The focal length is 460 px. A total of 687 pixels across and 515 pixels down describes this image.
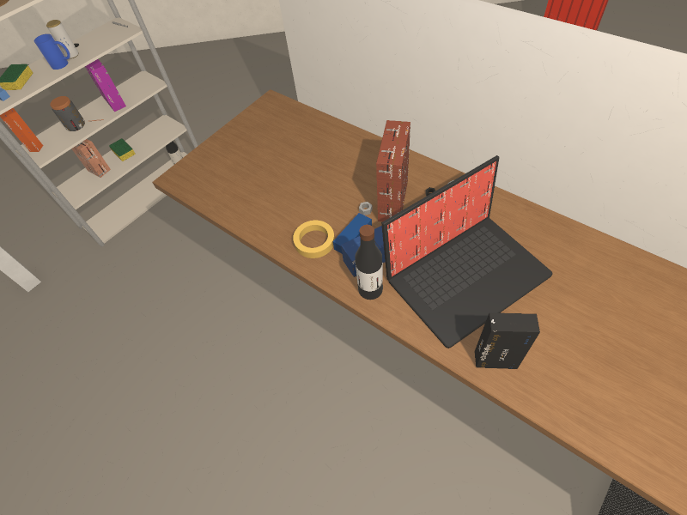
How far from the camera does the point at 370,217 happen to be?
1.245 m

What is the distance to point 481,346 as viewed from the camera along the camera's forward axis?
92.8 cm

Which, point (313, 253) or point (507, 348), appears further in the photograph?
point (313, 253)

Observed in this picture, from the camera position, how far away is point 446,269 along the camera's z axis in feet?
3.658

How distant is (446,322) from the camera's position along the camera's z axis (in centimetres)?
103.7

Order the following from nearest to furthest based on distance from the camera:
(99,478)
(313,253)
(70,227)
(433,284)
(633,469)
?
(633,469) → (433,284) → (313,253) → (99,478) → (70,227)

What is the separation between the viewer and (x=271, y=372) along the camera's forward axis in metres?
1.832

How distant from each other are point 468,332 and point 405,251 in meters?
0.230

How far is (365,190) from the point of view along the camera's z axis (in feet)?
4.275

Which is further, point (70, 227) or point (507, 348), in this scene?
point (70, 227)

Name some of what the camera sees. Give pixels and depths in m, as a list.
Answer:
- box [392, 168]: 1.065 m
- laptop [458, 257]: 1.133 m

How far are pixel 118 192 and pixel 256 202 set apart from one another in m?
1.545

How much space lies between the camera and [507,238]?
1.156 meters

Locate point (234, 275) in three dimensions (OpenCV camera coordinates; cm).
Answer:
(-50.2, 8.5, 211.6)

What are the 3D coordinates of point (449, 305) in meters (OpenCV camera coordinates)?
(0.246, 0.110, 1.061)

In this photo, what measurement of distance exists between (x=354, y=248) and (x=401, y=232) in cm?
14.0

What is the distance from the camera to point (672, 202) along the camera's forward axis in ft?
3.704

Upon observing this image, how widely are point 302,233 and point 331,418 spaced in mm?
832
